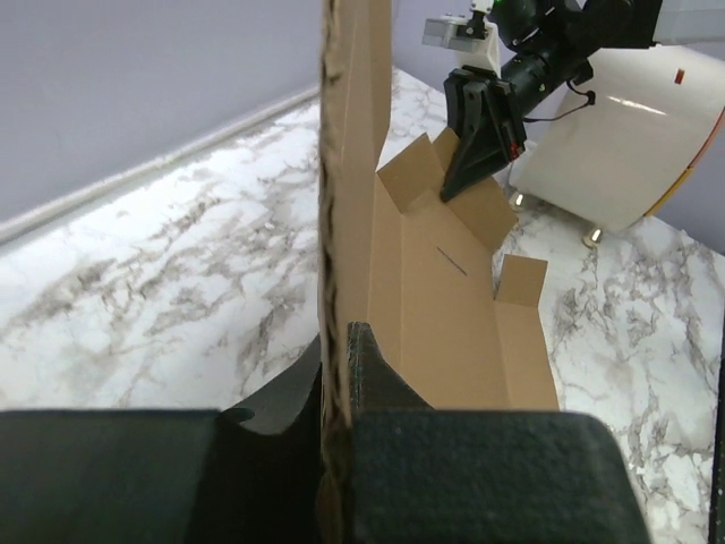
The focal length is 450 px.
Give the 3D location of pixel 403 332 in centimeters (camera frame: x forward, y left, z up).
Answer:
(35.4, -3.0, -4.3)

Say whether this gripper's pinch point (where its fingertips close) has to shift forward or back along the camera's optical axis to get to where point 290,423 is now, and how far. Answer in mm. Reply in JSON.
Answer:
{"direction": "back", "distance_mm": 83}

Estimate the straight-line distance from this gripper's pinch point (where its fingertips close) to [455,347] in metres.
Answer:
0.28

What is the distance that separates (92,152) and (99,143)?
13 mm

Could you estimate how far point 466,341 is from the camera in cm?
42.7

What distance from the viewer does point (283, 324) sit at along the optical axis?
457 mm

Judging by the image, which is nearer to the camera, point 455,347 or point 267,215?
point 455,347

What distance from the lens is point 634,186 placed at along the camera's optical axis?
55.2 centimetres

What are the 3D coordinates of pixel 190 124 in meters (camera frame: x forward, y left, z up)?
(0.592, 0.236, 0.206)

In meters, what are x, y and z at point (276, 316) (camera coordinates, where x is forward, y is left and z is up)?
(0.461, 0.093, -0.040)

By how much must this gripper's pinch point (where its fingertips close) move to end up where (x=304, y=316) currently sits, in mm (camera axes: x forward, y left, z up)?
(320, 59, -22)

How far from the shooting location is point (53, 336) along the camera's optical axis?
0.39m

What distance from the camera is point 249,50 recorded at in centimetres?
59.9

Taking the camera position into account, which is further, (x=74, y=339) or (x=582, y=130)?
(x=582, y=130)

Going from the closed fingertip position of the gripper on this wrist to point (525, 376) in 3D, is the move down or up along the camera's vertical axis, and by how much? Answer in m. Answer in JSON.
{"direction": "down", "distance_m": 0.086}

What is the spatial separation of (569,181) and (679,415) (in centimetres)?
31.2

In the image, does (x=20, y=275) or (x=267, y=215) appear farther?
(x=267, y=215)

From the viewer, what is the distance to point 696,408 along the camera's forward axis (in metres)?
0.52

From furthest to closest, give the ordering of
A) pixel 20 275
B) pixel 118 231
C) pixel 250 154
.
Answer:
pixel 250 154 → pixel 118 231 → pixel 20 275

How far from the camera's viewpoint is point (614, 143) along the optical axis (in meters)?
0.53

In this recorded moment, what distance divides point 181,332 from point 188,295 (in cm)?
4.4

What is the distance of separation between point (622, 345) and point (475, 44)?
0.40m

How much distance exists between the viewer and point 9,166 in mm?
430

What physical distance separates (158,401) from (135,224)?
0.21 meters

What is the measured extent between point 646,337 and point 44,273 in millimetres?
702

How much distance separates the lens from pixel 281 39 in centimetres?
63.9

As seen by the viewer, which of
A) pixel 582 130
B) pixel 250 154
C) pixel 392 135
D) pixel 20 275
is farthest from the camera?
pixel 392 135
